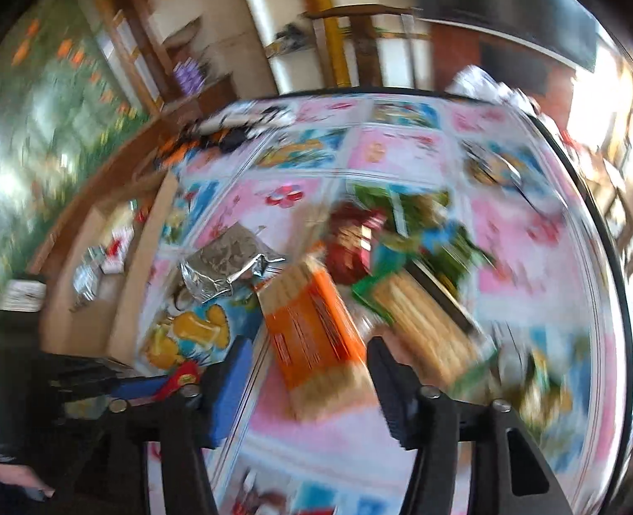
What's the depth of the orange cracker pack seen at column 312, row 332 in this frame?
A. 0.320 m B. 0.158 m
B.
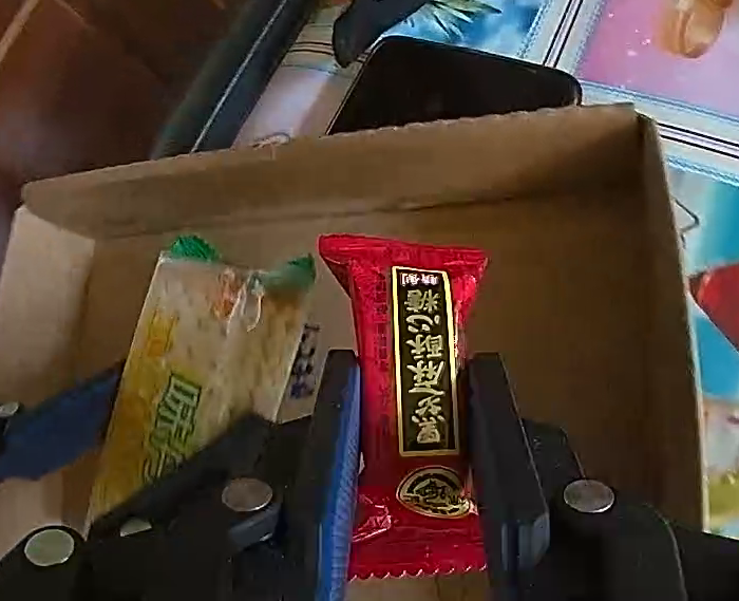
What's the depth of the red gold-lettered candy packet seen at column 417, row 392 in this frame?
A. 0.115 m B. 0.060 m
A.
